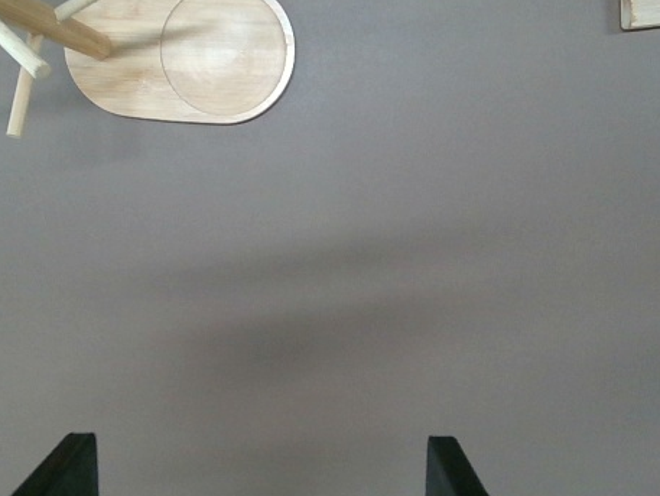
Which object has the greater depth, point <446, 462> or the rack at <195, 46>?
The rack at <195, 46>.

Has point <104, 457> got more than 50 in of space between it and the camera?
No.

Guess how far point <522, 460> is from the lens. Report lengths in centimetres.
Around 62.5 cm.

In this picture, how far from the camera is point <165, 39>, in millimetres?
Around 513 mm.

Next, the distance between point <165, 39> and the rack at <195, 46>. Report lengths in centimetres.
Around 2.9 cm.

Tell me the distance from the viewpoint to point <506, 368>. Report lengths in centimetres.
Around 60.3 cm.

